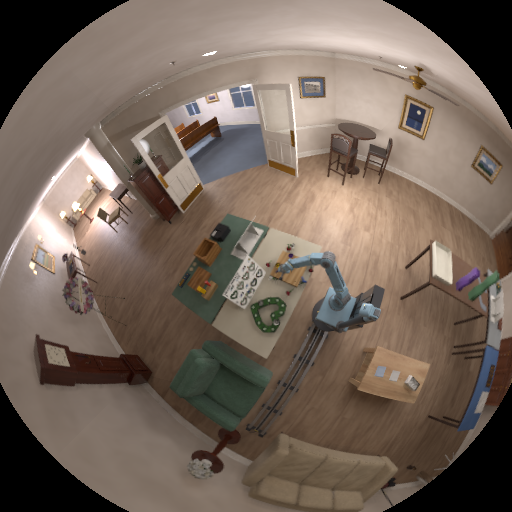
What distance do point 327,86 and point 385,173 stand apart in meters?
2.522

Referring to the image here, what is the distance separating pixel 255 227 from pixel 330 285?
134.6 centimetres

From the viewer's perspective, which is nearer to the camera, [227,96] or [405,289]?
[405,289]

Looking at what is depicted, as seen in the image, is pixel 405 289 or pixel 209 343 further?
pixel 405 289

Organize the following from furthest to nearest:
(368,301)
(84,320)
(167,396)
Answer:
(84,320) → (167,396) → (368,301)

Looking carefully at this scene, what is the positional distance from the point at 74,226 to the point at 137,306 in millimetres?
9110

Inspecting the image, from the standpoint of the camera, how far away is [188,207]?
3.656 metres

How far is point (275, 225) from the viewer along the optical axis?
9.656 ft

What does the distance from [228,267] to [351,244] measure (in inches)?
78.56

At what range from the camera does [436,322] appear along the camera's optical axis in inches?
60.48

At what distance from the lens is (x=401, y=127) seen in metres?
2.039

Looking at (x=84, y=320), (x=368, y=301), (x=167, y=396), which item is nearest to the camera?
(x=368, y=301)

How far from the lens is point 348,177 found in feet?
10.565

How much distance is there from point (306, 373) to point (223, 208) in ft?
10.585

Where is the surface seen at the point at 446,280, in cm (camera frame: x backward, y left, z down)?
(-115.6, -234.3, 30.1)

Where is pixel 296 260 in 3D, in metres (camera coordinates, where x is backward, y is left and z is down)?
(-1.272, -0.305, 0.034)

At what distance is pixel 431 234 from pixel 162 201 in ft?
18.513

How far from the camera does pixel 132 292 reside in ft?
9.480

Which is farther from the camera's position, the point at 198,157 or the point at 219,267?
the point at 198,157

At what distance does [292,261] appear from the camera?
4.279 ft

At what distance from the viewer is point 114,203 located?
5066 millimetres

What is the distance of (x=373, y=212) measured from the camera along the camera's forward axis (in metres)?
2.694

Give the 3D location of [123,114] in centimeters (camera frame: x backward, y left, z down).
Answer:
(-173.6, 249.0, -265.9)
